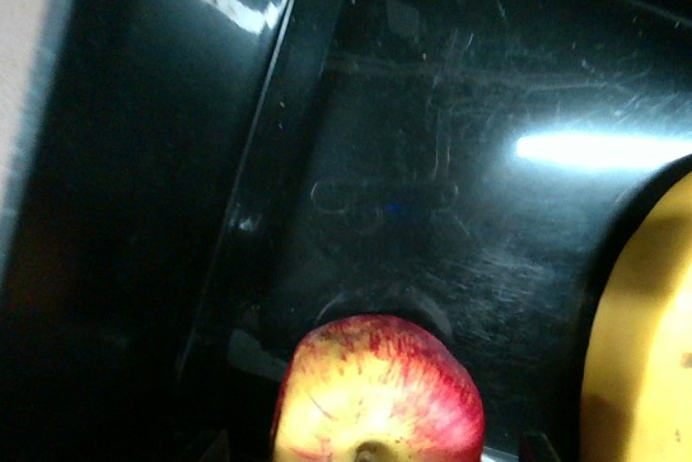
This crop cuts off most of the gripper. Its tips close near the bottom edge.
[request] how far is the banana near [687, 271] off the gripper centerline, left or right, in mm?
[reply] 101 mm right
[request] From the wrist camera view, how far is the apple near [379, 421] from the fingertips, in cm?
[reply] 3.7 cm
